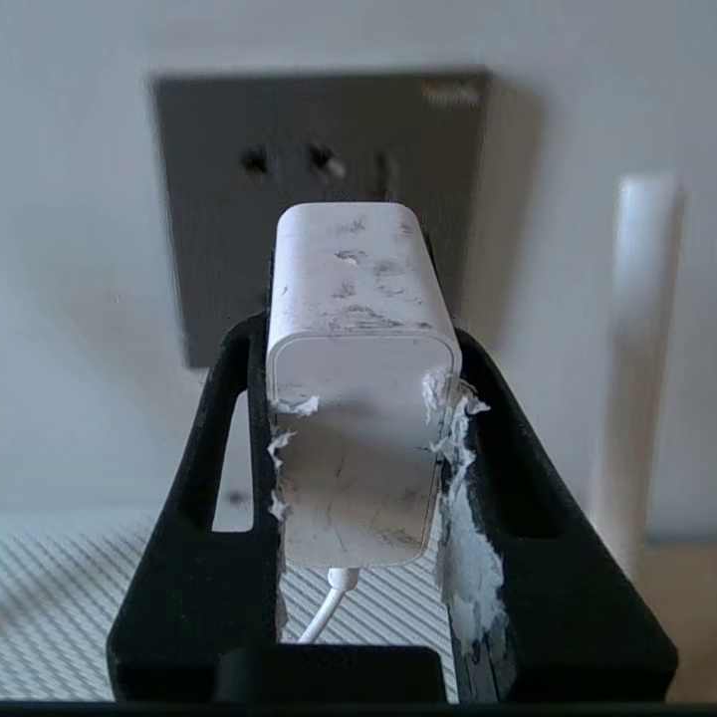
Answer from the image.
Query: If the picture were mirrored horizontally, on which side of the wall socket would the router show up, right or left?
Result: right
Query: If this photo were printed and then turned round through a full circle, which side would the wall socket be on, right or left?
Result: left
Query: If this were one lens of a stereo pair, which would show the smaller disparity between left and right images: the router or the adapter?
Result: the router
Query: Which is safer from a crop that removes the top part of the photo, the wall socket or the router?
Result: the router
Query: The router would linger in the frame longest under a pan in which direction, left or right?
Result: left
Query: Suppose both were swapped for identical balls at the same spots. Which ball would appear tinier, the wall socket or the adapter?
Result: the wall socket
